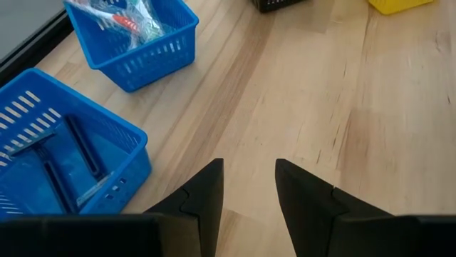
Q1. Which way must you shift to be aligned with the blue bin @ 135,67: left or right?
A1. Left.

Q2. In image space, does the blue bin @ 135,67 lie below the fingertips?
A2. No.

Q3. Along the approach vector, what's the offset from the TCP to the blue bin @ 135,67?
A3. 146 millimetres.

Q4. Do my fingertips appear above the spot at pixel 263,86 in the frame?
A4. No.

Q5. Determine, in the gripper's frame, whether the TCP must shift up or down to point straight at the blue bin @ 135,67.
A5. Up.

